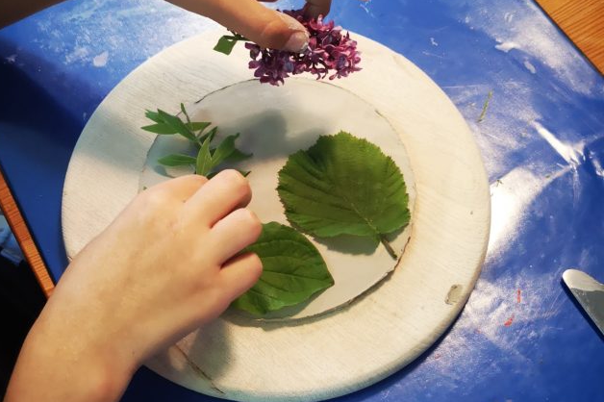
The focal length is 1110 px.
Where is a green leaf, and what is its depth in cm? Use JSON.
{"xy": [344, 189], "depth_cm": 61.7}
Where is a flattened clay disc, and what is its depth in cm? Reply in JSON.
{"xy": [358, 320], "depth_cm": 59.4}
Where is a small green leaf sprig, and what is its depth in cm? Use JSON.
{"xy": [197, 140], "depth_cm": 64.5}
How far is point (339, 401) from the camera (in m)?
0.590
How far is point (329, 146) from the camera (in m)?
0.630
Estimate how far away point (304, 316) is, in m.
0.592
